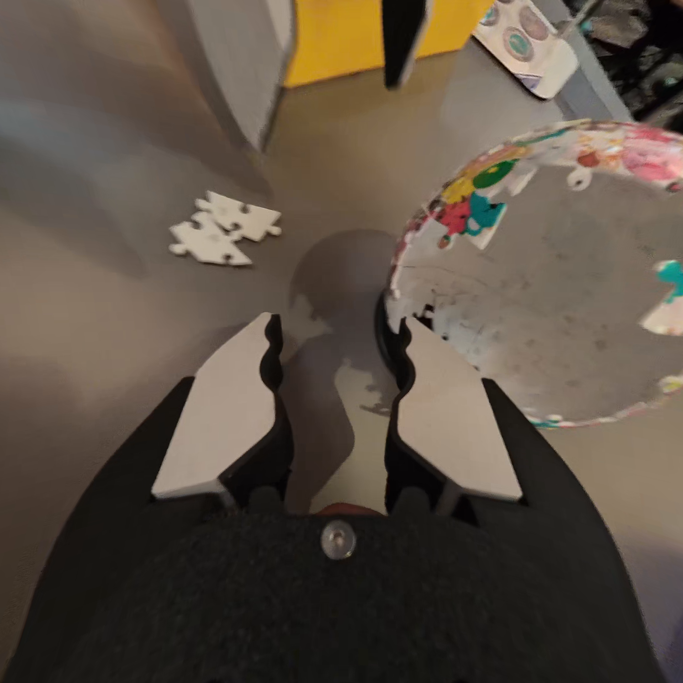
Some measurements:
**Out of the yellow block @ (332, 40) and the spot at (486, 267), which one is the farther away?
a. the spot at (486, 267)
b. the yellow block @ (332, 40)**
b

**Has the ball @ (536, 295) got more than 5 cm of space between it and the camera?
a. No
b. Yes**
b

**Judging from the image, how far is the yellow block @ (332, 40) from the ball @ (536, 295)?
a. 46.0 cm
b. 22.7 cm**
b

**How far does the camera sit from the spot at (329, 51)?
a. 8.8 cm
b. 20.4 cm
c. 5.8 cm
d. 13.4 cm**
b

**From where the camera stands, is the spot at (636, 474) or the spot at (152, 7) closer?
a. the spot at (152, 7)
b. the spot at (636, 474)**
a

**Are the camera and the spot at (503, 105) separated by more than 60 cm?
a. No
b. Yes**
a

**Give me the range from the camera to the spot at (403, 383).
a. 10.5 cm
b. 17.2 cm**
a

**Tell me the distance between the spot at (329, 51) and the spot at (403, 383).
a. 24.5 cm
b. 100.3 cm
c. 49.5 cm**
a

